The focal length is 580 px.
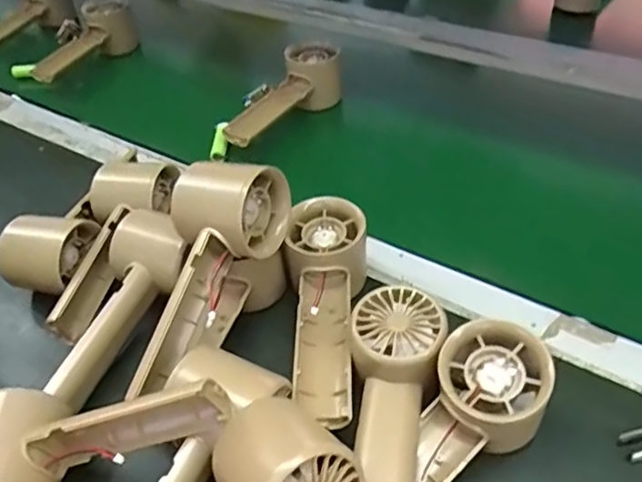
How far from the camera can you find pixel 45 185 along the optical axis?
0.594 meters

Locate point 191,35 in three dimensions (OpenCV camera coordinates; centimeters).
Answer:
(-40.6, -64.5, 181.3)

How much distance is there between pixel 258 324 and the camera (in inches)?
16.01

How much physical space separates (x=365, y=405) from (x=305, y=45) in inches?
16.09

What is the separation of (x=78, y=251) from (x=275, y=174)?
17.2 cm

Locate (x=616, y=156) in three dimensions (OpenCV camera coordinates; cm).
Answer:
(39.3, -11.2, 77.2)

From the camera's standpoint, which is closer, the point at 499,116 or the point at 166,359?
the point at 166,359

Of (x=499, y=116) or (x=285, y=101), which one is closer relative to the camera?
(x=285, y=101)

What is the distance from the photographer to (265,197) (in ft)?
1.207

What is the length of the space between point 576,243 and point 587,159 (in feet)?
0.380

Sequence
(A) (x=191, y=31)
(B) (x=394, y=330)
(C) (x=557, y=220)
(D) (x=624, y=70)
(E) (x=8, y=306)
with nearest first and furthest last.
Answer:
(B) (x=394, y=330) < (E) (x=8, y=306) < (D) (x=624, y=70) < (C) (x=557, y=220) < (A) (x=191, y=31)

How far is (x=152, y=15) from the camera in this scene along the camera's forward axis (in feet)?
5.203

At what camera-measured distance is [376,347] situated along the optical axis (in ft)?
1.043

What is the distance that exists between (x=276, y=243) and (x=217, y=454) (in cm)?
13.8

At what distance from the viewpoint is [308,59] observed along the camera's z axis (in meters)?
0.601

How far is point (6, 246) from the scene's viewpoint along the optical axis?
40.3 cm

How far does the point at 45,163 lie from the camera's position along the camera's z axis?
0.587 metres

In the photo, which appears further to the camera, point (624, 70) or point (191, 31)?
point (191, 31)

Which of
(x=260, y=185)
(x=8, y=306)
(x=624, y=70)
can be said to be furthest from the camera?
(x=624, y=70)

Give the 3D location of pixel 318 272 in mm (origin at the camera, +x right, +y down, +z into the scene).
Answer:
(-2, 21, 382)

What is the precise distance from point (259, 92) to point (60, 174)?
0.221m

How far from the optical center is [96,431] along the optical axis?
0.306 metres

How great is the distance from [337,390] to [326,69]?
1.199 feet
